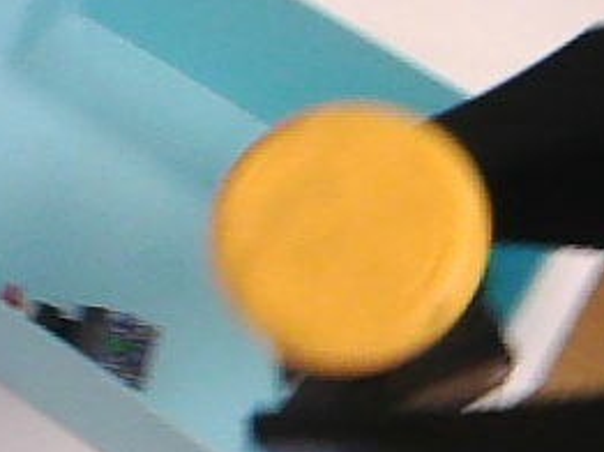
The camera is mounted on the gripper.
(1) What is the depth value of the yellow-capped button?
Solution: 152 millimeters
(2) would the yellow-capped button be more than 20 millimeters across
(yes/no)
Solution: yes
